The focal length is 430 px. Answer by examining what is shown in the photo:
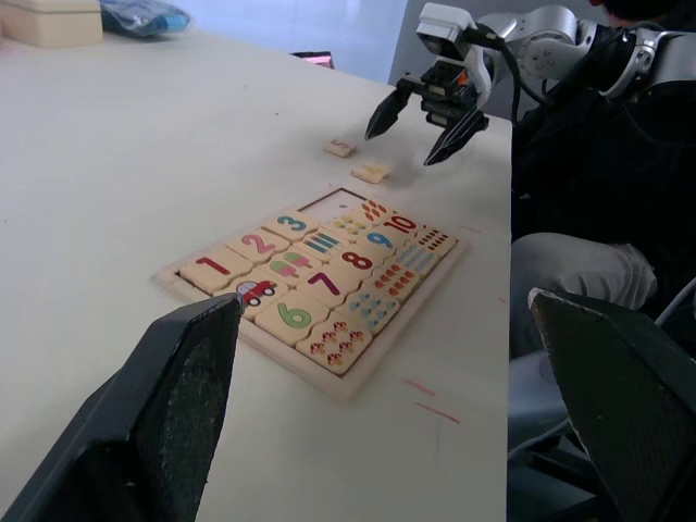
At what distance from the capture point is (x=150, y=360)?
0.065 metres

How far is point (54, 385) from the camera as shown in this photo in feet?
0.580

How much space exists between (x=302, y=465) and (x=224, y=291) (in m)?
0.108

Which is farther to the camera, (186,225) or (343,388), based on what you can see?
(186,225)

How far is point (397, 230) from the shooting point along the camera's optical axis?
1.121 feet

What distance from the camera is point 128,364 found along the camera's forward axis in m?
0.064

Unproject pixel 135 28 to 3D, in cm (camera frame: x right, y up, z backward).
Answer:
(-34.2, 35.7, -66.7)

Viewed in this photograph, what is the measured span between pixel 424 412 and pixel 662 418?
0.155 m

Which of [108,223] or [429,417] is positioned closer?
[429,417]

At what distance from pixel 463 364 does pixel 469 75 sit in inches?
11.73

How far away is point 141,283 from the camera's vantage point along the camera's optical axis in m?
0.238

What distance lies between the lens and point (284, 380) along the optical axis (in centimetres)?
20.6

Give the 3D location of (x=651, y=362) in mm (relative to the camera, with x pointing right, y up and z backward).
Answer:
(46, -17, -65)

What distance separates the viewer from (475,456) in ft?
0.633

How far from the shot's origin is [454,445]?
19.5cm

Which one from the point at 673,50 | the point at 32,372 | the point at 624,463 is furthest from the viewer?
the point at 673,50

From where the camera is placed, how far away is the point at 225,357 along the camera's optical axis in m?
0.090

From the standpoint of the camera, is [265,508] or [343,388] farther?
[343,388]

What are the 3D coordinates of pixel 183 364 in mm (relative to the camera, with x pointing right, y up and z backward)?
(-27, -17, -67)

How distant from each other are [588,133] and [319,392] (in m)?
0.873

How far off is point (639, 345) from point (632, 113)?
1.540ft

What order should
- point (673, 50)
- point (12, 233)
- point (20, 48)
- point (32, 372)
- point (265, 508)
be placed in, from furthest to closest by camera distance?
point (20, 48) → point (673, 50) → point (12, 233) → point (32, 372) → point (265, 508)

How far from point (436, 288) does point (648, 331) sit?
0.225 metres
